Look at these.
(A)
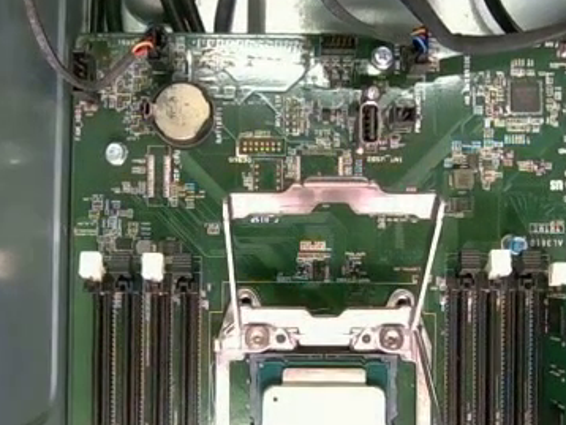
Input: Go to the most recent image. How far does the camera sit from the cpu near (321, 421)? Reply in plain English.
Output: The cpu near (321, 421) sits about 218 millimeters away.
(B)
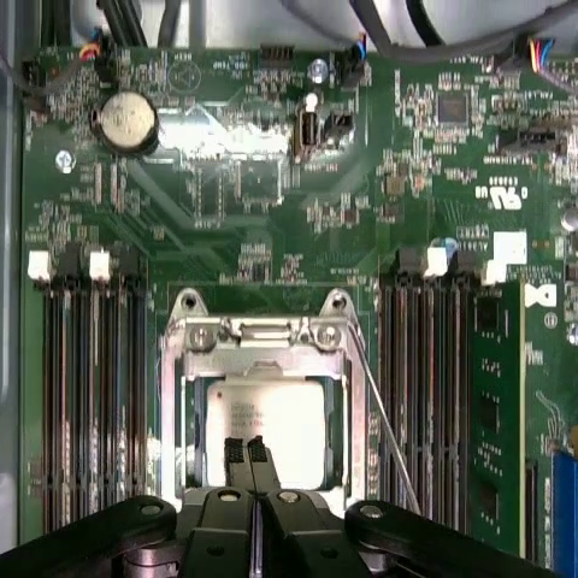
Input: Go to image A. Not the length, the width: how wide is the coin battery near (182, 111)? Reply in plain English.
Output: 23 millimeters or so.
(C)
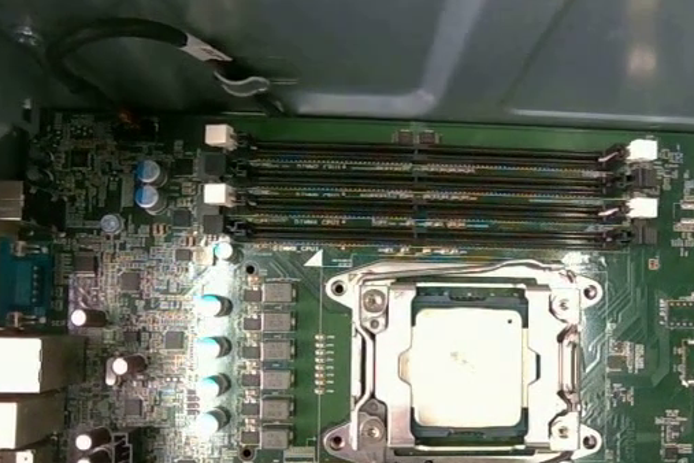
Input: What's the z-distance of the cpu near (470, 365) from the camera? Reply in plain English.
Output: Estimated at 197 millimeters.
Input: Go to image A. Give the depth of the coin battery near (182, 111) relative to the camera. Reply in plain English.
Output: Approximately 222 millimeters.
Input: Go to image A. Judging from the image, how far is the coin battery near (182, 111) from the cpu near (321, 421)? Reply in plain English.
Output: It's about 120 millimeters.
